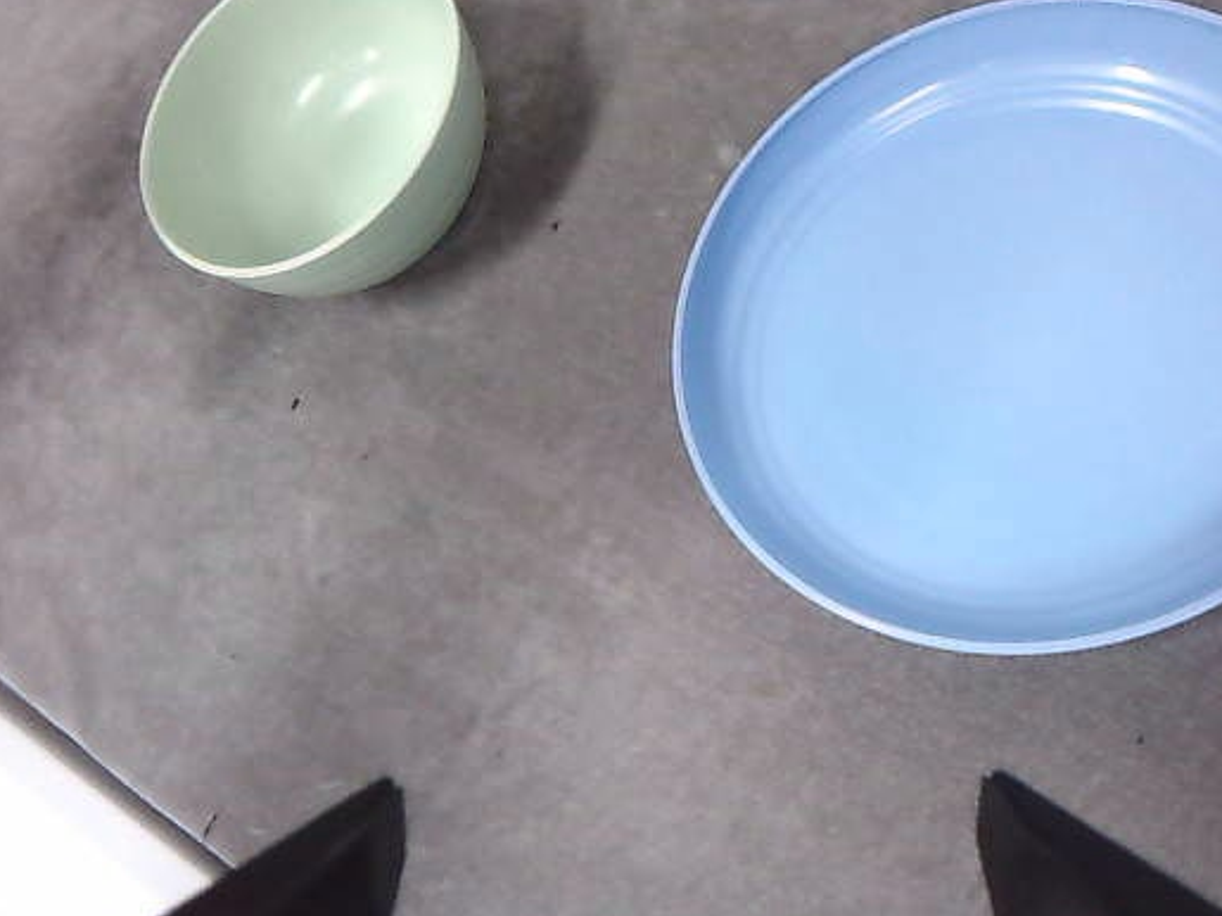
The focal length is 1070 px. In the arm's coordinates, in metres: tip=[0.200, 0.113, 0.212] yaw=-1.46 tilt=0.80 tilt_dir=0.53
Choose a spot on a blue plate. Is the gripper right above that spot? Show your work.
Blue plate: at (1054, 302)
Spot straight below the gripper: (957, 889)
Offset right in the image: about 0.042 m
Offset up in the image: about 0.168 m
Image right, in the arm's axes = (cos(yaw), sin(yaw)) = (cos(-1.46), sin(-1.46)) = (0.111, -0.994)
Image up, in the arm's axes = (-sin(yaw), cos(yaw)) = (0.994, 0.111)
Move = offset right * image right + offset up * image up = 0.042 * (0.111, -0.994) + 0.168 * (0.994, 0.111) = (0.172, -0.023) m
Goal = tip + move = (0.200, 0.113) + (0.172, -0.023) = (0.372, 0.090) m
Distance to move = sqrt(0.172^2 + (-0.023)^2) = 0.174 m
Lined up (within 0.02 m)? 0.174 >= 0.02, so no
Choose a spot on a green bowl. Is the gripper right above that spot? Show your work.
Green bowl: at (309, 155)
Spot straight below the gripper: (957, 889)
Offset right in the image: about -0.234 m
Offset up in the image: about 0.286 m
Image right, in the arm's axes = (cos(yaw), sin(yaw)) = (cos(-1.46), sin(-1.46)) = (0.111, -0.994)
Image up, in the arm's axes = (-sin(yaw), cos(yaw)) = (0.994, 0.111)
Move = offset right * image right + offset up * image up = -0.234 * (0.111, -0.994) + 0.286 * (0.994, 0.111) = (0.258, 0.264) m
Goal = tip + move = (0.200, 0.113) + (0.258, 0.264) = (0.458, 0.377) m
Distance to move = sqrt(0.258^2 + 0.264^2) = 0.369 m
Lined up (within 0.02 m)? 0.369 >= 0.02, so no
